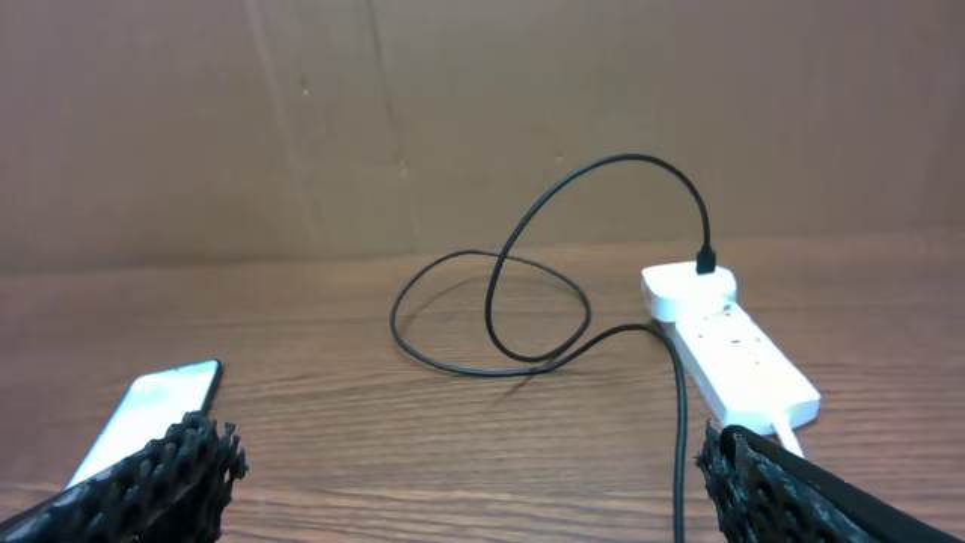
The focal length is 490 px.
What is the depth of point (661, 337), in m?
0.419
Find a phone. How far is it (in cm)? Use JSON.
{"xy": [169, 392], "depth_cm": 41.4}
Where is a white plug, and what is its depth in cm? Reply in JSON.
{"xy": [762, 397], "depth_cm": 31.7}
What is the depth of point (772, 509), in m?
0.078
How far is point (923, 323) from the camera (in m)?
0.404
